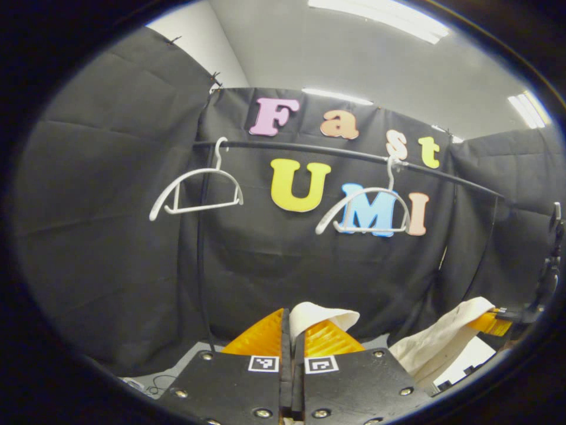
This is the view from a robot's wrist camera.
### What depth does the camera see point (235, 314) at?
106.9cm

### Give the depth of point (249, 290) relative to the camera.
106.4cm

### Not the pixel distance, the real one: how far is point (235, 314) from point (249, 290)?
25.6cm

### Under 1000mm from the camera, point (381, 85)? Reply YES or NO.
NO

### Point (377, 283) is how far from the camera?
108.1cm

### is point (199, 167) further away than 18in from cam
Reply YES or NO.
YES

